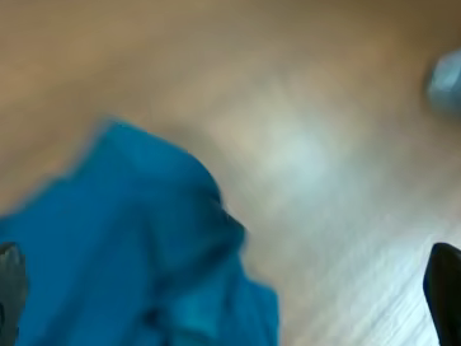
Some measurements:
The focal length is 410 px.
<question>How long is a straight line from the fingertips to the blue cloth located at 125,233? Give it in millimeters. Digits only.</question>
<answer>231</answer>
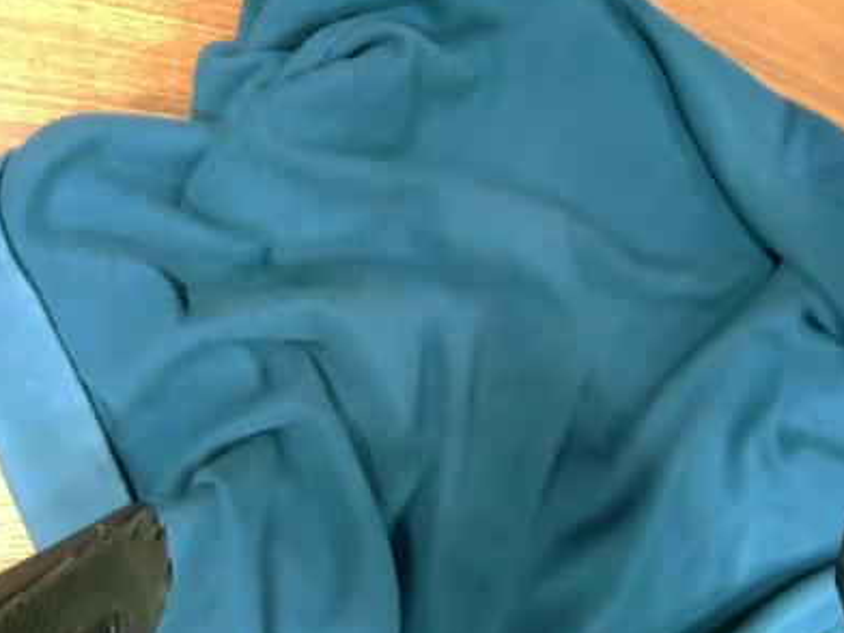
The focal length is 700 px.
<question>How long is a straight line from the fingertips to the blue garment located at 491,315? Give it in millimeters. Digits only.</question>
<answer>223</answer>
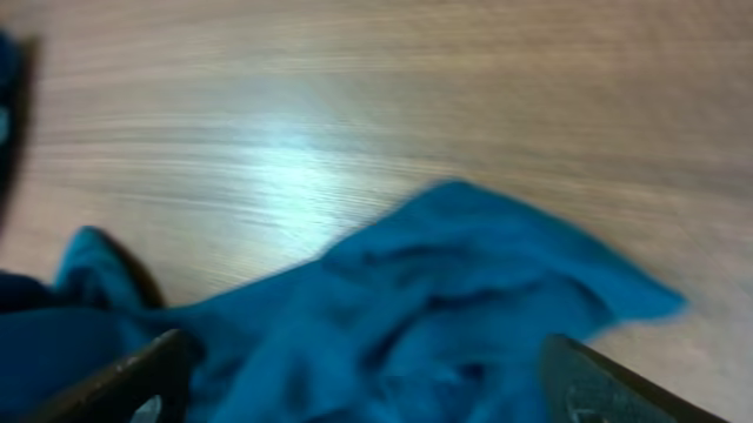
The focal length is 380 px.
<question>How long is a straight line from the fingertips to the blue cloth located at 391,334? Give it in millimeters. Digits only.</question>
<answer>110</answer>
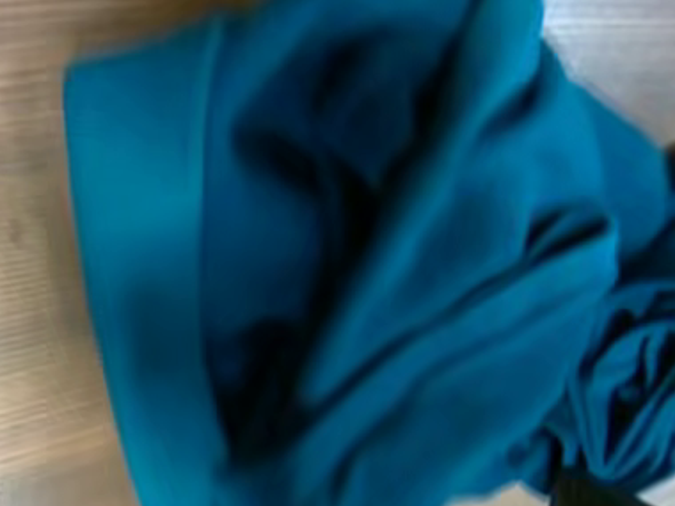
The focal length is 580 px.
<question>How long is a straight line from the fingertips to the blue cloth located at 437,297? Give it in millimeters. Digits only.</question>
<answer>105</answer>
